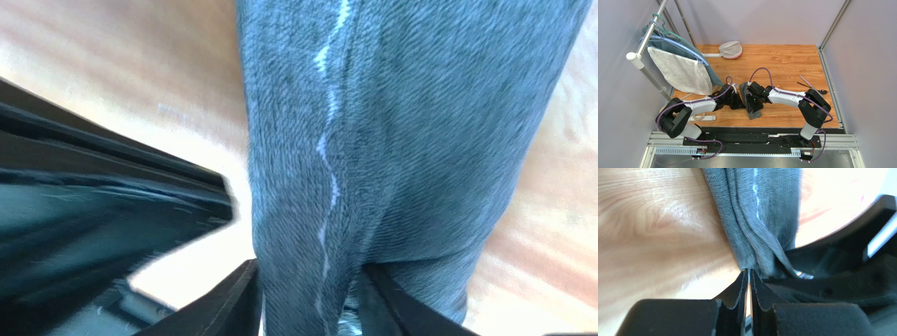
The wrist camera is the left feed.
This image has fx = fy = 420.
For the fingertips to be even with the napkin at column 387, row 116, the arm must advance 0.5 centimetres.
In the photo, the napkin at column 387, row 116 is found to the right of the gripper.
